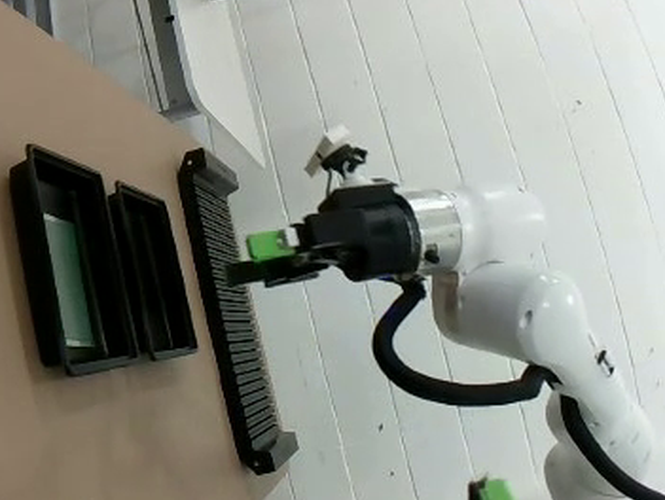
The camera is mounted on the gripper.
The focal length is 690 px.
**Question:** Which sits further from the lens, the point at [196, 93] or the long black ribbed rack at pixel [233, 322]?
A) the point at [196, 93] B) the long black ribbed rack at pixel [233, 322]
**Answer:** A

**Question:** Let me know the depth of the point at [552, 309].
A) 28 centimeters B) 58 centimeters
**Answer:** B

**Question:** how far is the long black ribbed rack at pixel [233, 322] from the point at [552, 309] in real life
A) 6 centimeters B) 53 centimeters C) 12 centimeters D) 25 centimeters
**Answer:** B

